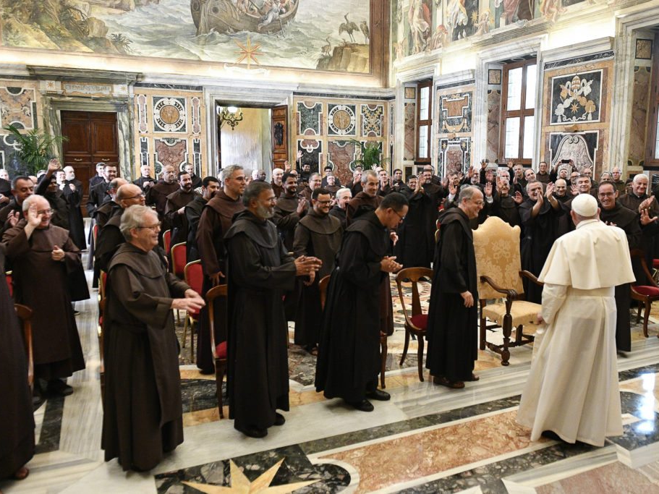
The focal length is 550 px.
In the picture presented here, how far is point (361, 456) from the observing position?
12.3 ft

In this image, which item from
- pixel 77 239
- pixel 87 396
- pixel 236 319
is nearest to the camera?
pixel 236 319

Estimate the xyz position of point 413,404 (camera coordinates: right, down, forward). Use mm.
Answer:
(699, 1313, 4548)

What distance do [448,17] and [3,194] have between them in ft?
37.7

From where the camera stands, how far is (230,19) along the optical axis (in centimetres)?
1617

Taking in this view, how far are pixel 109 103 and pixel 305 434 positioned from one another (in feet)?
44.3

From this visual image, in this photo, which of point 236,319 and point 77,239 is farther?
point 77,239

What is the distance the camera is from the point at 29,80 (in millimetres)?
14269

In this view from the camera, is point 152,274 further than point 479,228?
No

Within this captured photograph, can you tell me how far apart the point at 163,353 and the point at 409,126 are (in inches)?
594

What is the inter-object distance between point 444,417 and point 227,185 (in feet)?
9.67

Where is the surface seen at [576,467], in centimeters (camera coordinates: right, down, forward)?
(164, 146, 361)

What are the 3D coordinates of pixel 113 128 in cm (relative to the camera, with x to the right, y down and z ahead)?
(-610, -334, 1554)

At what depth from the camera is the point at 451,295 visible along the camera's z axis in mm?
4742

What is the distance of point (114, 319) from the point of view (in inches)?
131

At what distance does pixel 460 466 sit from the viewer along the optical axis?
143 inches

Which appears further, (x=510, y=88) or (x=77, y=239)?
(x=510, y=88)

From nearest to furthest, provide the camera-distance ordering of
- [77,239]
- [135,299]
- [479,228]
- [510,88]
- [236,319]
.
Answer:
1. [135,299]
2. [236,319]
3. [479,228]
4. [77,239]
5. [510,88]

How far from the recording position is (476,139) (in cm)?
1409

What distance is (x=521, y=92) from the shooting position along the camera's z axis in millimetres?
13235

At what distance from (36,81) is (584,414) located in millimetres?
15111

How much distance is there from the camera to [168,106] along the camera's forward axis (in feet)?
51.1

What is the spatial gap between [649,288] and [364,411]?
407 cm
